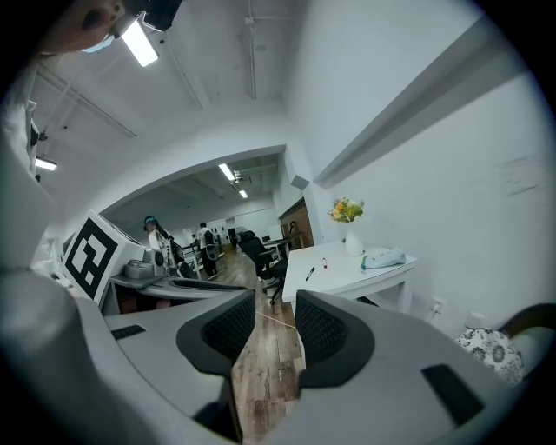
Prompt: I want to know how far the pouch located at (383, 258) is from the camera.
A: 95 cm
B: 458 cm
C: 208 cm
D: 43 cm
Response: D

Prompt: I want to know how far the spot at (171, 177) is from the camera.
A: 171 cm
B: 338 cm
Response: A

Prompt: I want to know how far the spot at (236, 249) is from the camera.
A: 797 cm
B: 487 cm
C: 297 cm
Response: B

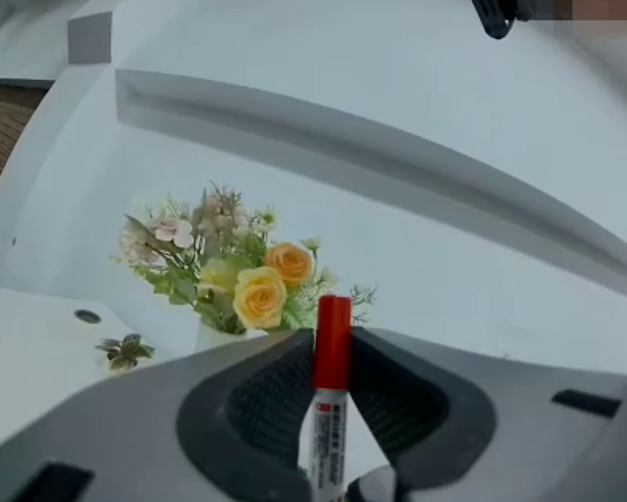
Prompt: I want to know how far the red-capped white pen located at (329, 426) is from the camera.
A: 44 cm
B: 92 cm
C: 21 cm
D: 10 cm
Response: D

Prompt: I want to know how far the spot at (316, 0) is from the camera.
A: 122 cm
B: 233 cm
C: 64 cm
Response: C

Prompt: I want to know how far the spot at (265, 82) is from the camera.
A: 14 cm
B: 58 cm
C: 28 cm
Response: B

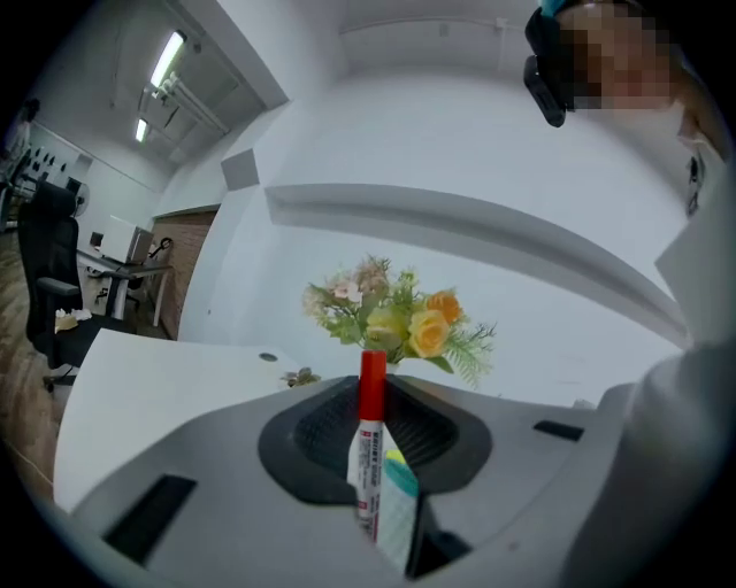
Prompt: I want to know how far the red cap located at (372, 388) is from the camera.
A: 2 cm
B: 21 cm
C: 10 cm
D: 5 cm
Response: C

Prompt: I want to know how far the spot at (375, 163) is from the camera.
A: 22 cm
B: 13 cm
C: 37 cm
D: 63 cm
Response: D

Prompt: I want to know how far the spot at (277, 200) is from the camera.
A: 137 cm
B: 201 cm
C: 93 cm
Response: C

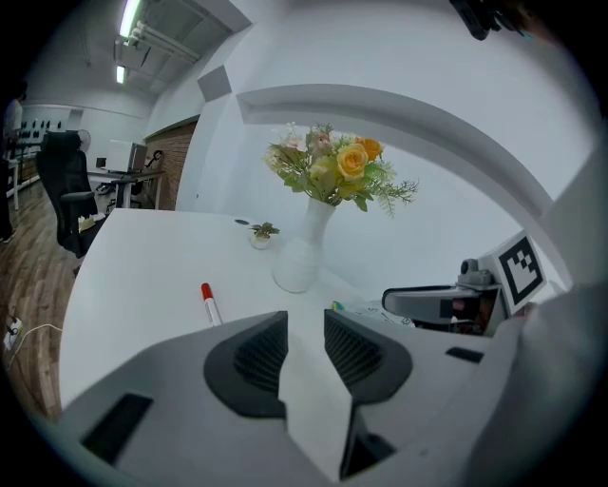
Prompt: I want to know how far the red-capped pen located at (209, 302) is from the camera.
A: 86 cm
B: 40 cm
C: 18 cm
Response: C

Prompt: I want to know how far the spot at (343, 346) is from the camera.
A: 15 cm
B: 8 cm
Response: B

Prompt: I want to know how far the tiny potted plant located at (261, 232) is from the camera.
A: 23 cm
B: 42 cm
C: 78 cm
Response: B

